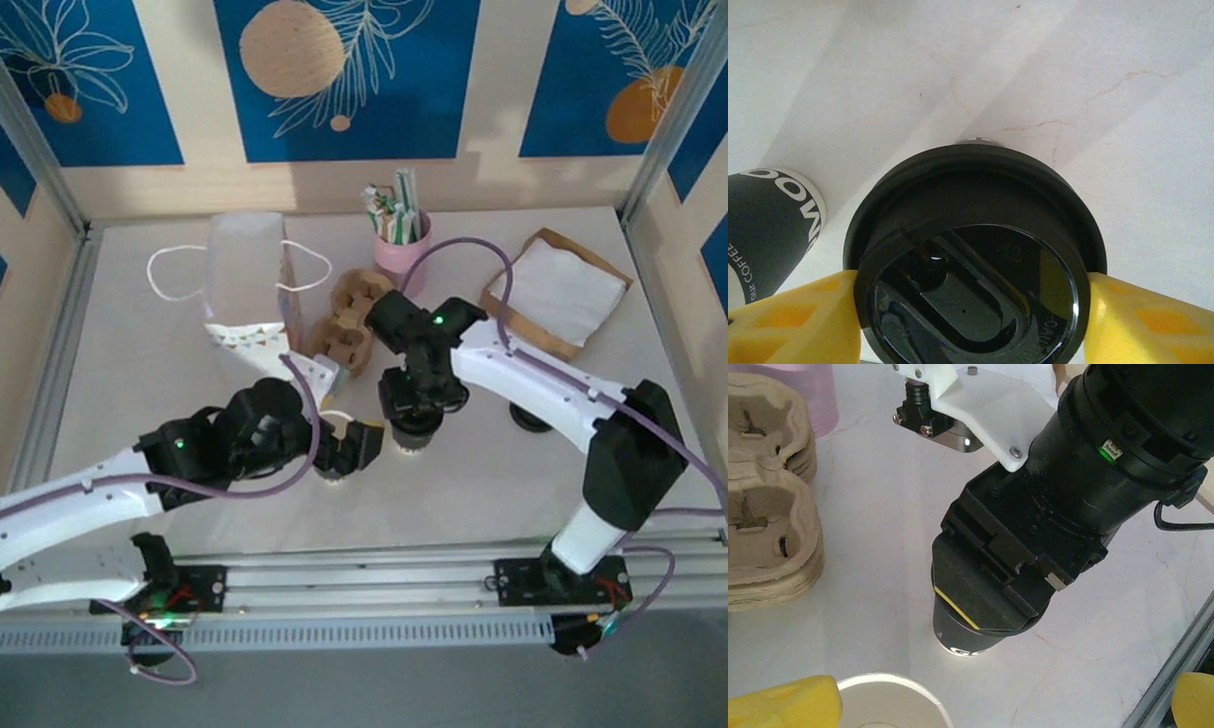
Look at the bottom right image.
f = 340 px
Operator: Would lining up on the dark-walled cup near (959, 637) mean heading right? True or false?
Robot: False.
